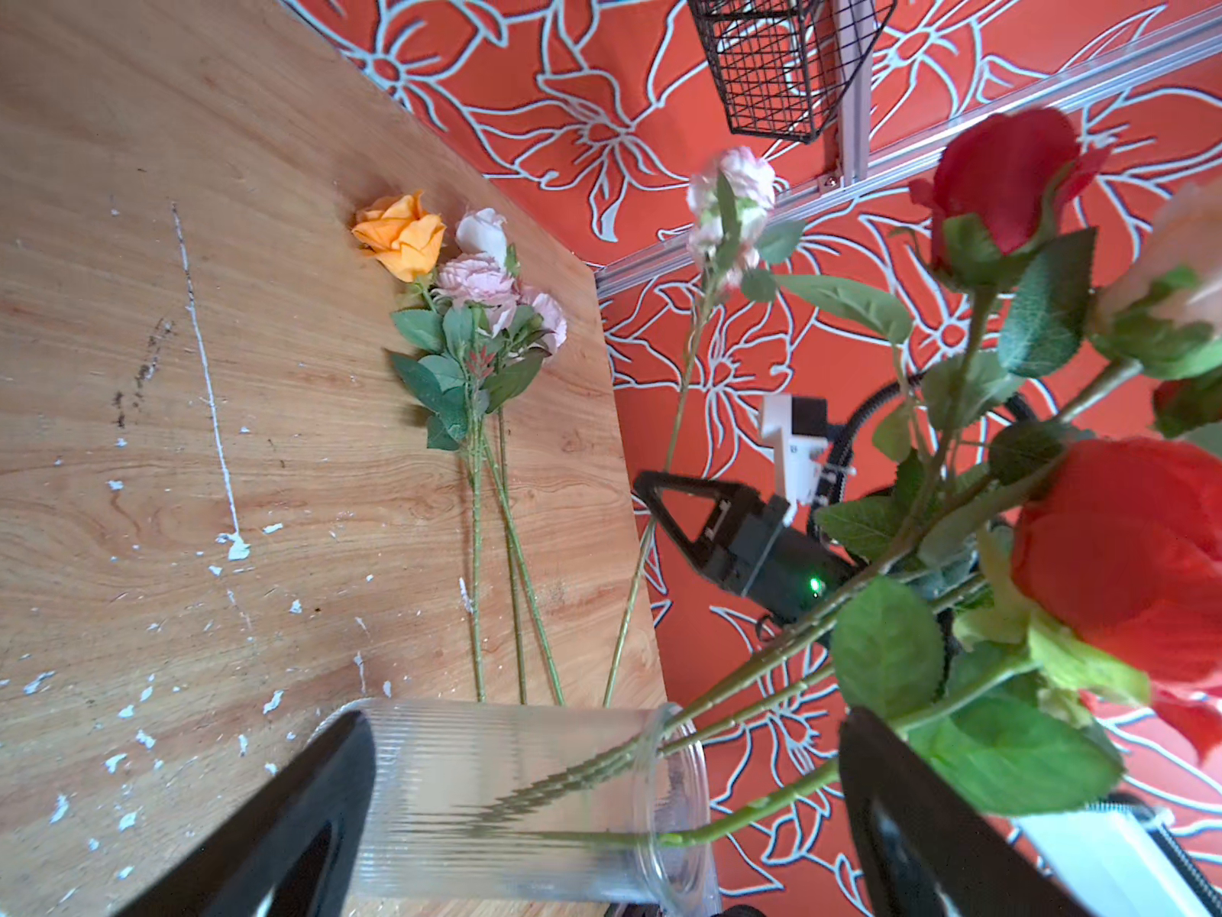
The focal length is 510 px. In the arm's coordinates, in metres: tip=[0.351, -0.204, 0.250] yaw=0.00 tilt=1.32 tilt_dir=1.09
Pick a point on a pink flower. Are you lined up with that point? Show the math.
Pink flower: at (471, 278)
Where the gripper would land if lowered straight down: (24, 770)
Gap right in the picture ≈ 0.111 m
Gap up in the picture ≈ 0.324 m
Picture right, in the arm's axes = (cos(yaw), sin(yaw)) = (cos(0.00), sin(0.00)) = (1.000, 0.000)
Picture up, in the arm's axes = (-sin(yaw), cos(yaw)) = (0.000, 1.000)
Move = gap right × picture right + gap up × picture up = 0.111 × (1.000, 0.000) + 0.324 × (0.000, 1.000) = (0.111, 0.324) m
Goal = tip + move = (0.351, -0.204) + (0.111, 0.324) = (0.462, 0.120) m
Length of the move = √(0.111² + 0.324²) = 0.342 m
Lined up (within 0.02 m)? 0.342 ≥ 0.02, so no
